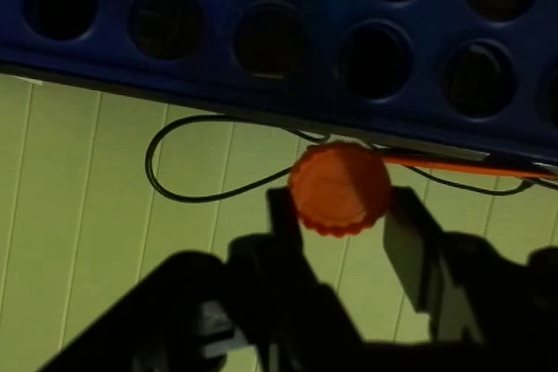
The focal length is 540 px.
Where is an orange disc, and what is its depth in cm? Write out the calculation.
Position in the image: (339, 179)
Edge pixels: (294, 203), (387, 172)
Apparent span = √((387 - 294)² + (203 - 172)²) = 98 px
Actual span ≈ 2.8 cm
Distance = focal length × actual span / apparent span = 540 × 2.8 / 98 = 15.4 cm
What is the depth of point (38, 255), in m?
0.692
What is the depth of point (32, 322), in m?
0.705
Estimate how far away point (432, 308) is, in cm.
13.1
